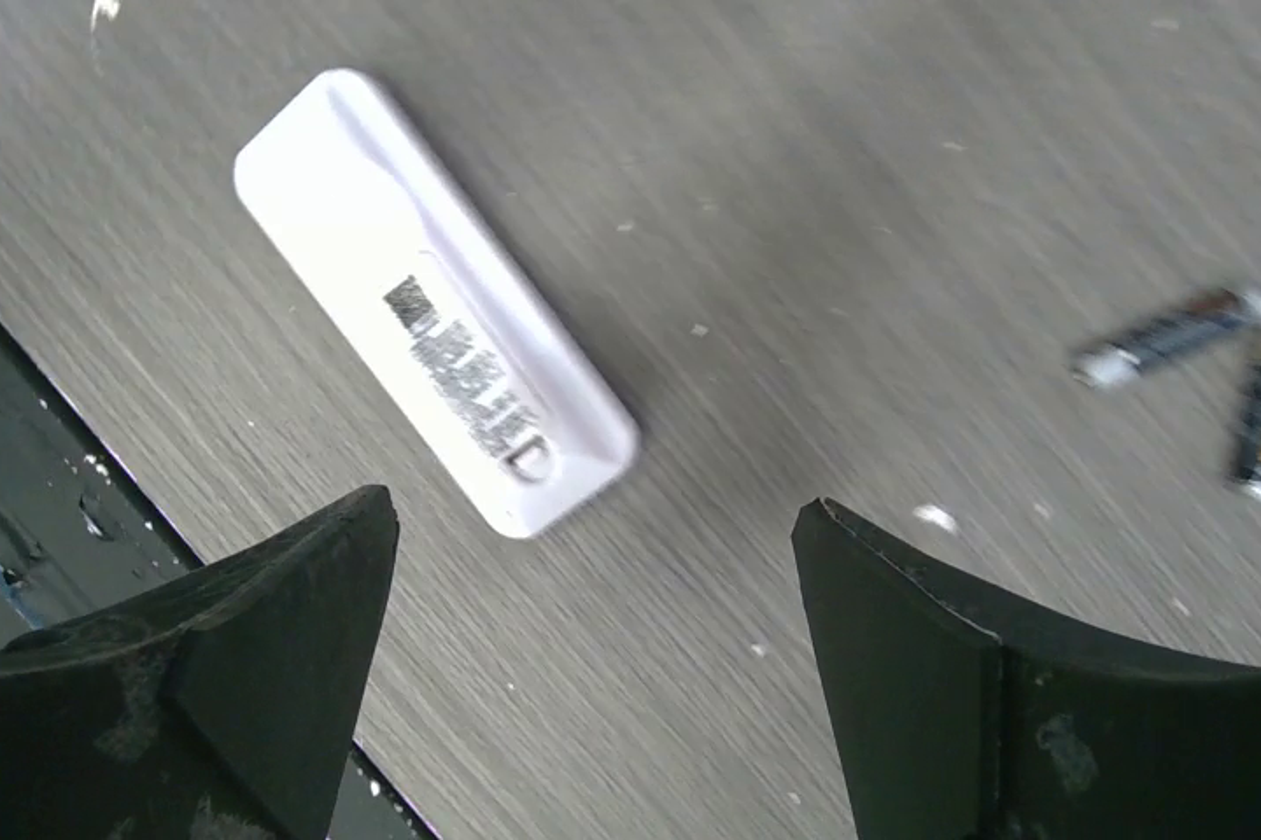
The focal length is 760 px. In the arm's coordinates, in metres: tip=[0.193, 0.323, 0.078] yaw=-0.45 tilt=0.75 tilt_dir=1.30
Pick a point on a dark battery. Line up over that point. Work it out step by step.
Dark battery: pixel (1225, 310)
Where the gripper would land: (628, 458)
Gap right in the picture ≈ 0.144 m
Gap up in the picture ≈ 0.040 m
Picture right, in the arm's axes = (cos(yaw), sin(yaw)) = (cos(-0.45), sin(-0.45)) = (0.900, -0.435)
Picture up, in the arm's axes = (-sin(yaw), cos(yaw)) = (0.435, 0.900)
Move = gap right × picture right + gap up × picture up = 0.144 × (0.900, -0.435) + 0.040 × (0.435, 0.900) = (0.147, -0.027) m
Target = tip + move = (0.193, 0.323) + (0.147, -0.027) = (0.340, 0.296) m
Distance to move = √(0.147² + (-0.027)²) = 0.149 m
Lined up before the move (within 0.02 m)? 0.149 ≥ 0.02, so no
